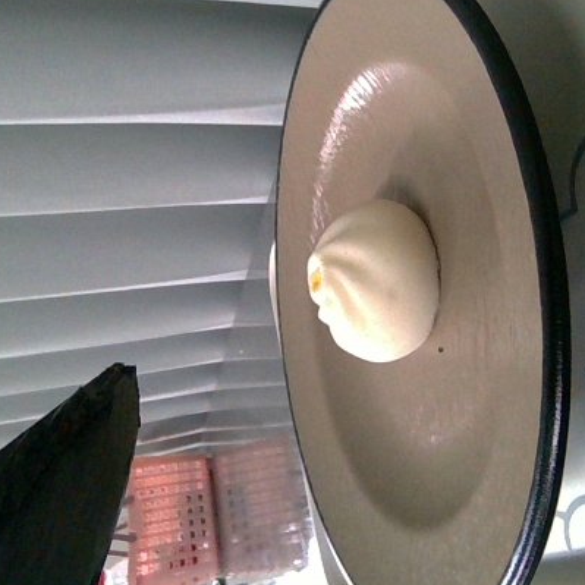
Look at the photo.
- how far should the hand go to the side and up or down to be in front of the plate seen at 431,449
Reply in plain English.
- The gripper is lined up with the plate seen at 431,449 once it moves 33 millimetres to the right and 91 millimetres down.
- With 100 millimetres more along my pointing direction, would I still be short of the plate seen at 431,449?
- no
